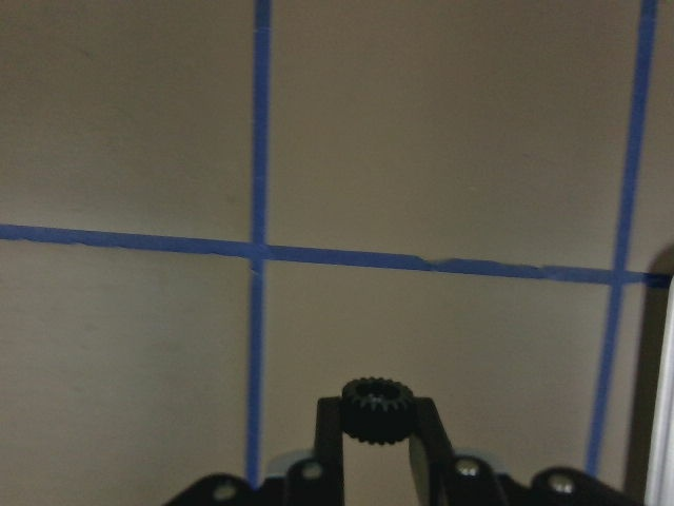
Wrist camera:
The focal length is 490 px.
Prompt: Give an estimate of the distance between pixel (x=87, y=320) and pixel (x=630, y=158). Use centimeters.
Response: 37.2

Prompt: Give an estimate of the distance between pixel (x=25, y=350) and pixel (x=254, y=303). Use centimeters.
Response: 16.0

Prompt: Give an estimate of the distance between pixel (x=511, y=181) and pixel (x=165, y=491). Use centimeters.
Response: 32.2

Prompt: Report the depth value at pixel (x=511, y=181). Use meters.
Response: 0.316

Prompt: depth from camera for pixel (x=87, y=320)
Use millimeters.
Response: 329

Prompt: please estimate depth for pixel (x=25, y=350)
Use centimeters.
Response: 33.3

